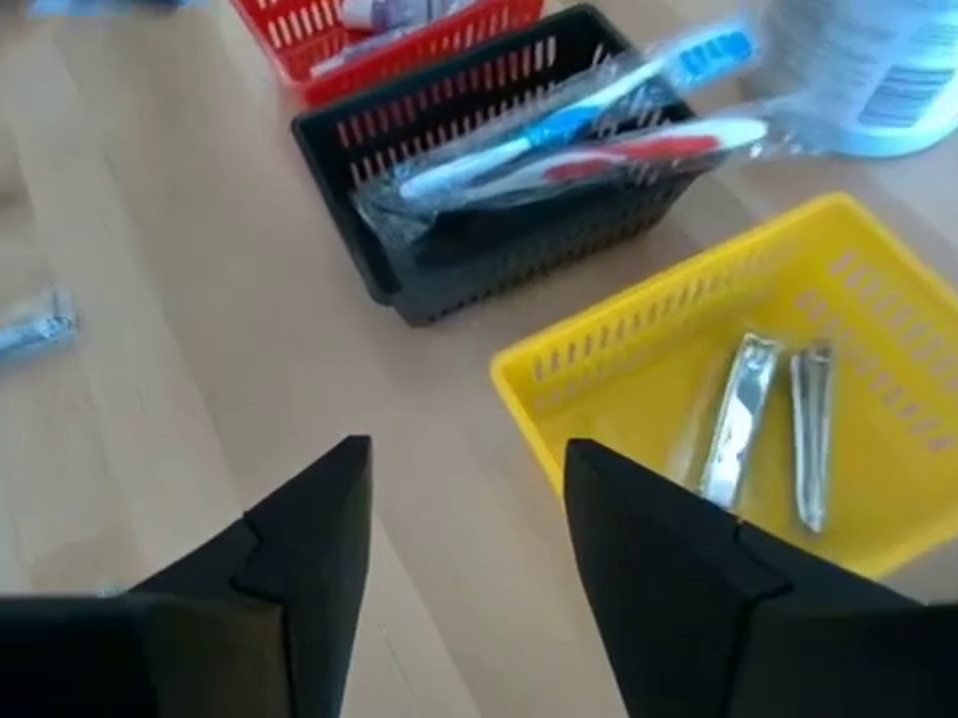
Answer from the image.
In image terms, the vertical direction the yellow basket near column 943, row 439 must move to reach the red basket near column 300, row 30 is up.
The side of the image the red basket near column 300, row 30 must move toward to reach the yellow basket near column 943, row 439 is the right.
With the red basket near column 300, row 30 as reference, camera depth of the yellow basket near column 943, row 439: closer.
